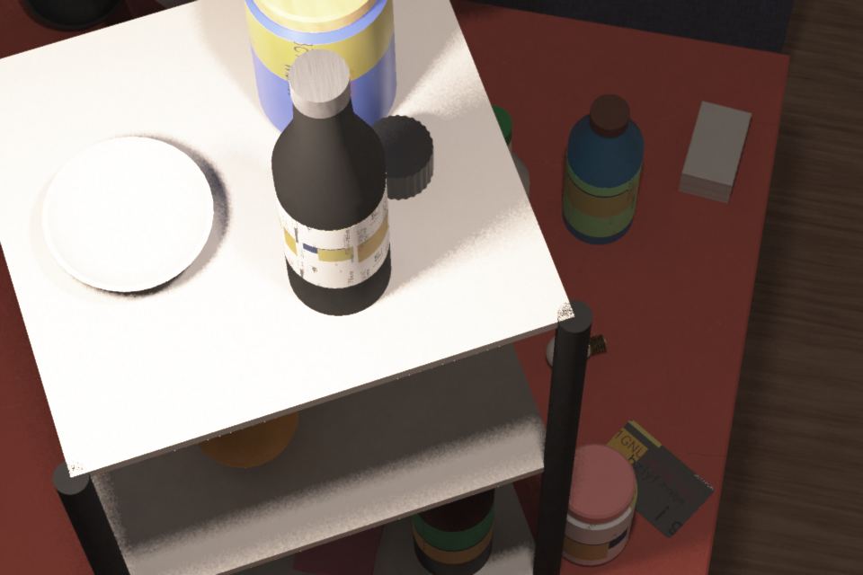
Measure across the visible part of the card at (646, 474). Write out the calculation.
Physical span ≈ 8.5 cm
Edges: (608, 442), (692, 514)
Apparent span = √((692 - 608)² + (514 - 442)²) = 111 px
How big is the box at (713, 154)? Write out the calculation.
Physical span ≈ 7.5 cm
Edges: (702, 196), (726, 107)
Apparent span = √((726 - 702)² + (196 - 107)²) = 92 px
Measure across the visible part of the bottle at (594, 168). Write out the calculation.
Physical span ≈ 5.7 cm
Edges: (565, 165), (639, 173)
Apparent span = √((639 - 565)² + (173 - 165)²) = 74 px
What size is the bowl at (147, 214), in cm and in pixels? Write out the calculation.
Physical span ≈ 9.7 cm
Edges: (42, 214), (212, 214)
Apparent span = 212 - 42 = 170 px
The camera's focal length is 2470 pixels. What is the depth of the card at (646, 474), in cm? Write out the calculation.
Depth = focal length × physical span / apparent span = 2470 × 8.5 / 111 = 189.1 cm
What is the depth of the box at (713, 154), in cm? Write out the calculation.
Depth = focal length × physical span / apparent span = 2470 × 7.5 / 92 = 201.4 cm
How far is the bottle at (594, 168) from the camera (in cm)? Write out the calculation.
Depth = focal length × physical span / apparent span = 2470 × 5.7 / 74 = 190.3 cm
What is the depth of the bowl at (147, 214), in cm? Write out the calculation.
Depth = focal length × physical span / apparent span = 2470 × 9.7 / 170 = 140.9 cm
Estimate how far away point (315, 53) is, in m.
1.221
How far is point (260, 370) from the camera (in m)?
1.402
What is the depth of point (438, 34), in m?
1.489
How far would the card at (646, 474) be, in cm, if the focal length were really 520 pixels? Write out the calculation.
Depth = focal length × physical span / apparent span = 520 × 8.5 / 111 = 39.8 cm
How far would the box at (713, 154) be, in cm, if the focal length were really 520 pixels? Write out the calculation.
Depth = focal length × physical span / apparent span = 520 × 7.5 / 92 = 42.4 cm
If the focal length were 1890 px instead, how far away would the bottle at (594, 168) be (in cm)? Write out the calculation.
Depth = focal length × physical span / apparent span = 1890 × 5.7 / 74 = 145.6 cm
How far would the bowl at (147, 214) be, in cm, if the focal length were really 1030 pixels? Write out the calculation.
Depth = focal length × physical span / apparent span = 1030 × 9.7 / 170 = 58.8 cm
